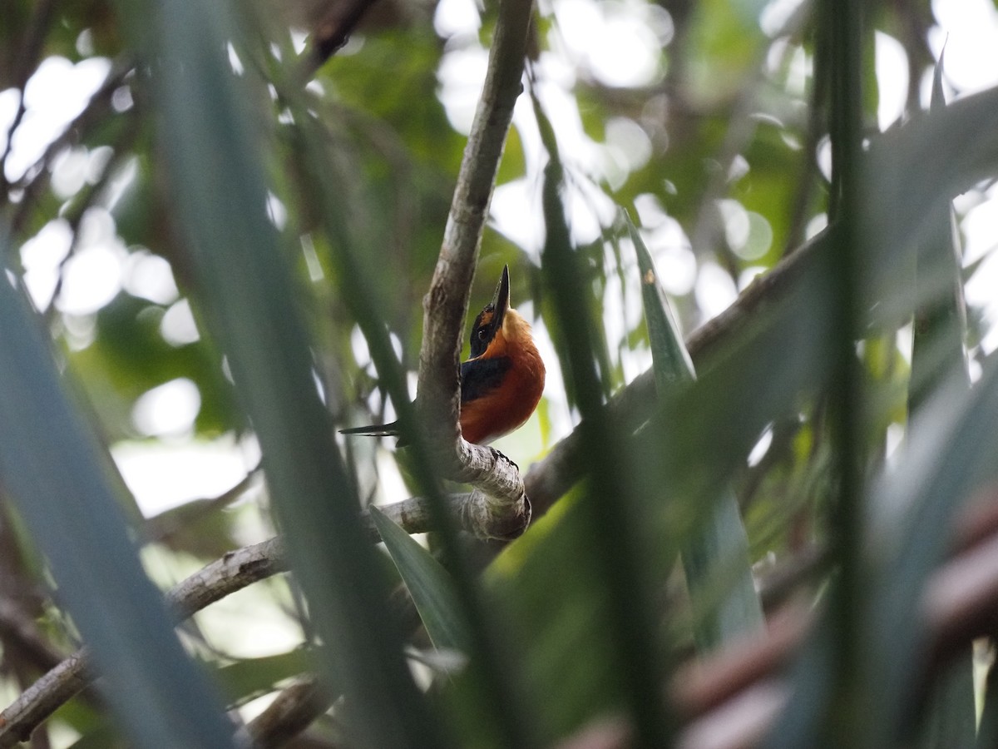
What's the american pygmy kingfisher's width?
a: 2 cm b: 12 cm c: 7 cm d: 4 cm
d

